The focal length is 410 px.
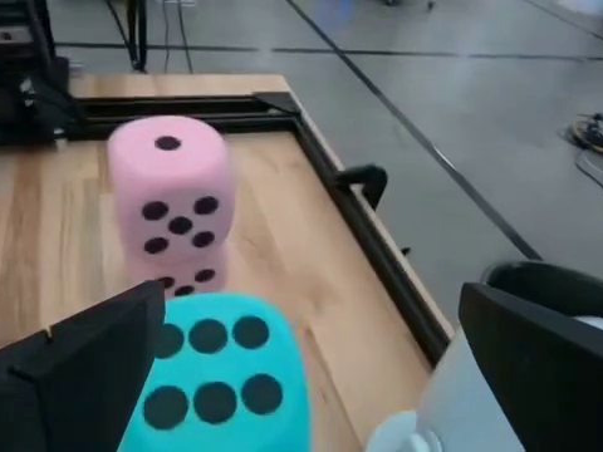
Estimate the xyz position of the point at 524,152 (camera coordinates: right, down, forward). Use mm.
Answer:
(1377, -456, 2619)

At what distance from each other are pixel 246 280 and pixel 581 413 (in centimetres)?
34.8

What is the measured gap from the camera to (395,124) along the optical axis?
100.18 inches

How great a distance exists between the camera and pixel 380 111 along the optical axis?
103.53 inches

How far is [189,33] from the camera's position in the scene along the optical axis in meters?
2.899

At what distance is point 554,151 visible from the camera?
2712mm

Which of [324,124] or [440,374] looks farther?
[324,124]

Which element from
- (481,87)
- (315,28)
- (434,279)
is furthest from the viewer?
(315,28)

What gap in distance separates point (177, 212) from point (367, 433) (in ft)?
0.740

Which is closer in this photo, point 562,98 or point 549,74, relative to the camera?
point 562,98

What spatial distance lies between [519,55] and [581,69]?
598mm

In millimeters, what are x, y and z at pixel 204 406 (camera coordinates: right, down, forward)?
(-38, 70, 156)

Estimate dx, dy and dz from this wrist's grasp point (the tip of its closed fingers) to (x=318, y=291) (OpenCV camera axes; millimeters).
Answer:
(13, 47, 303)

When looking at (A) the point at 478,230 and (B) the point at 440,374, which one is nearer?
(B) the point at 440,374

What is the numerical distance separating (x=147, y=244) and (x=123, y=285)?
0.397 feet

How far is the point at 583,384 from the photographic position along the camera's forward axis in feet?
0.236

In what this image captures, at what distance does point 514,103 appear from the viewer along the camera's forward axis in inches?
123.50

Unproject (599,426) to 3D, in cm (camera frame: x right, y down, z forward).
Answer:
(4.8, 3.3, 6.9)

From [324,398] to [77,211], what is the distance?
0.313 meters

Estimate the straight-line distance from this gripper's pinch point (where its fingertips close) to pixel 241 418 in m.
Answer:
0.077

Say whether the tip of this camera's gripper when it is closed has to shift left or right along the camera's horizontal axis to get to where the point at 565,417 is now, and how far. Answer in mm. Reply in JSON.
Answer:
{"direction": "right", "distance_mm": 44}

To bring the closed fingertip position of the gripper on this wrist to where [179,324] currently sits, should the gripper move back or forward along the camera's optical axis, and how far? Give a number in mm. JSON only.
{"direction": "forward", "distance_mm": 70}

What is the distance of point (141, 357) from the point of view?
90 millimetres

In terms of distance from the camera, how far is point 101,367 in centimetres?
7.4

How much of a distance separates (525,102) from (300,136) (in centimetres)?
321.2

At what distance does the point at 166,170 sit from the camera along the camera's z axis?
0.250 m

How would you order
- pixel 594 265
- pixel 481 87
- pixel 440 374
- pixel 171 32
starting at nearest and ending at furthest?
pixel 440 374
pixel 594 265
pixel 171 32
pixel 481 87
